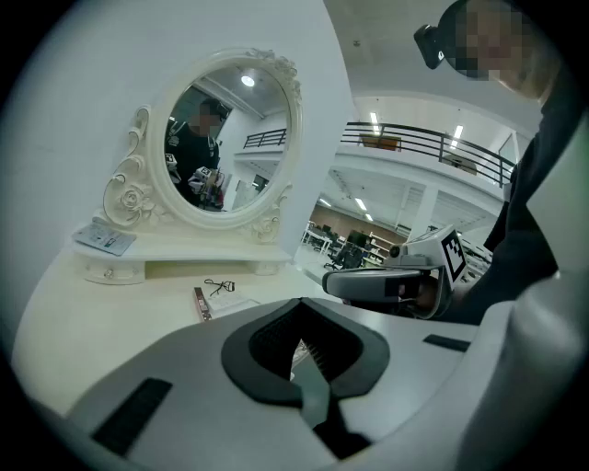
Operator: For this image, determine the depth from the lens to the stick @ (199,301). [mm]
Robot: 277 mm
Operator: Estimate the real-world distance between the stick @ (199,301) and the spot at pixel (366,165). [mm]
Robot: 3071 mm
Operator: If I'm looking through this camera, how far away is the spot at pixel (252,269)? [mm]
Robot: 567 mm
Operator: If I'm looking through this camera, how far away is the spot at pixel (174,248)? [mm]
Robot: 310 mm
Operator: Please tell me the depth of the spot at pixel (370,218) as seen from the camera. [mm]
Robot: 4467 mm
